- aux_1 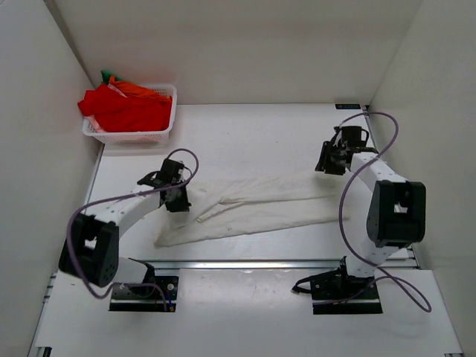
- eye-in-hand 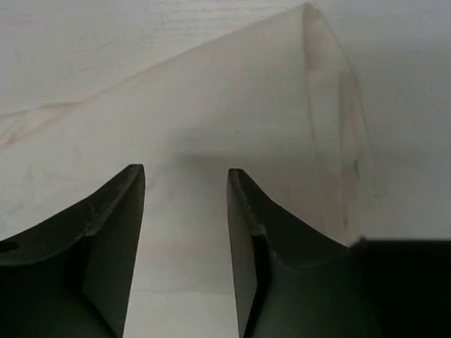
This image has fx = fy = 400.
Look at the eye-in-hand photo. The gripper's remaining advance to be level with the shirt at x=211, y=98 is 5.4 cm.
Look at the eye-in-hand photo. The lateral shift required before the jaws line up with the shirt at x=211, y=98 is 1.1 cm to the right.
